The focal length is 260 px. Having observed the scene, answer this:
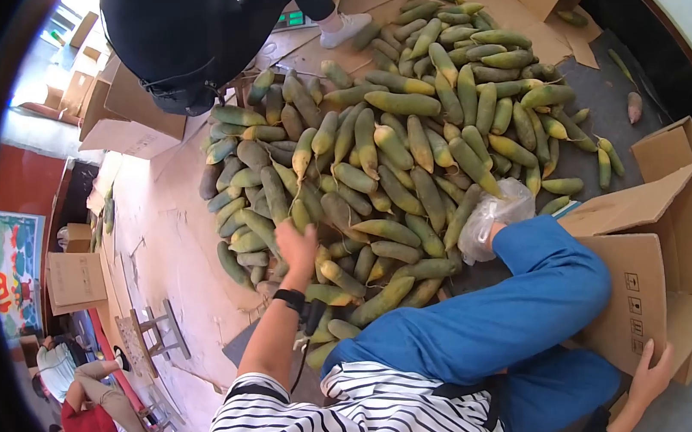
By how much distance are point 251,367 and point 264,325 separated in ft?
0.22

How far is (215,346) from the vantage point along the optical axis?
910mm

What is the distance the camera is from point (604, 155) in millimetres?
587

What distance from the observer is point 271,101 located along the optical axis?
85.2cm

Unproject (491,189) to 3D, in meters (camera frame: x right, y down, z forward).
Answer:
(0.389, -0.076, 0.633)

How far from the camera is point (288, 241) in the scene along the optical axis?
0.52 metres

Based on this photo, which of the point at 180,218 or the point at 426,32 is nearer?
the point at 426,32

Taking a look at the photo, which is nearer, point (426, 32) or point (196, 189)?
point (426, 32)

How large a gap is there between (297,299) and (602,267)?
19.17 inches

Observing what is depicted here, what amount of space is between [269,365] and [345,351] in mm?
131

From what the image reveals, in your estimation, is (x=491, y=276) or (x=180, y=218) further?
(x=180, y=218)

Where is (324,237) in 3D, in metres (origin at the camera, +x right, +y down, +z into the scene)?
(-0.064, 0.062, 0.785)

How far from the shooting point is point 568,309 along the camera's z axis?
0.24 meters

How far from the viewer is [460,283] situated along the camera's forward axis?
0.72m

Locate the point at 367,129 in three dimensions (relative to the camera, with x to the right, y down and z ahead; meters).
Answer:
(0.053, -0.240, 0.701)

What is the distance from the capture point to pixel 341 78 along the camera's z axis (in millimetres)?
818

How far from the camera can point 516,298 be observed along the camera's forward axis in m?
0.29

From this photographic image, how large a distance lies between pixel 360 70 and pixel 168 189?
38.08 inches

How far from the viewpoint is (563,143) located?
2.097 ft

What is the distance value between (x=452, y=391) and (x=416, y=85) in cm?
77.3

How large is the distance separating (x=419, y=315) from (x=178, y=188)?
3.600 ft
